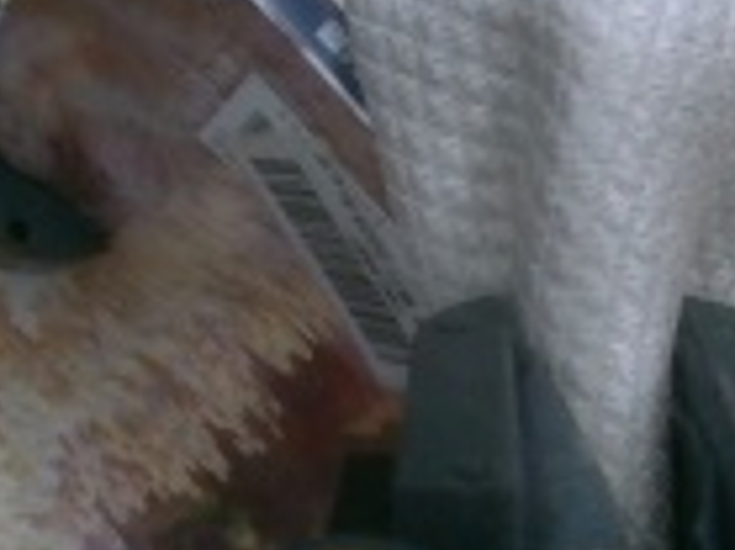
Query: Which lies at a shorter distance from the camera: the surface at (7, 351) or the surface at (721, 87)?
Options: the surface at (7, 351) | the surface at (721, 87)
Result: the surface at (721, 87)
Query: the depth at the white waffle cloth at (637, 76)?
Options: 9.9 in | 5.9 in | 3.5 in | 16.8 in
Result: 3.5 in
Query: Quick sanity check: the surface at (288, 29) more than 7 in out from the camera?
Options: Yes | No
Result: No
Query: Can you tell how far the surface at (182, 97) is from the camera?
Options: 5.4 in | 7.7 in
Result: 5.4 in
